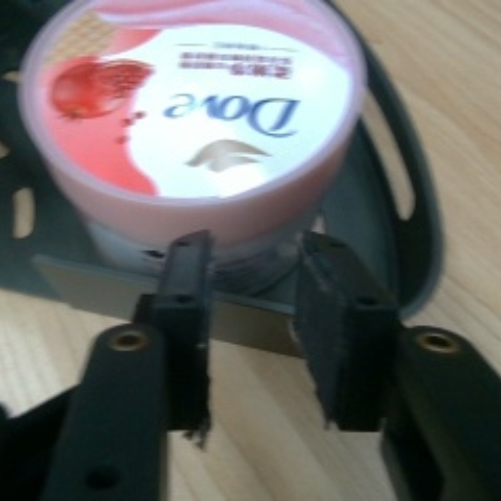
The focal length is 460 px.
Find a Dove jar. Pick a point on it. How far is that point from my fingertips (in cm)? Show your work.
Where the fingertips would meet: pixel (246, 276), depth ≈ 11.2 cm
Dove jar: pixel (191, 97), depth ≈ 12.4 cm
Ahead = object depth − fingertip depth = 12.4 − 11.2 = 1.2 cm
Right of the fingertips ≈ -1.4 cm
Down from the fingertips ≈ -4.8 cm
Straight-line distance = √(ahead² + right² + down²) = √(1.2² + (-1.4)² + (-4.8)²) = 5.1 cm
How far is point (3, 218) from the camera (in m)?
0.192
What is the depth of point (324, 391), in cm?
8.0
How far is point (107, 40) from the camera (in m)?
0.136
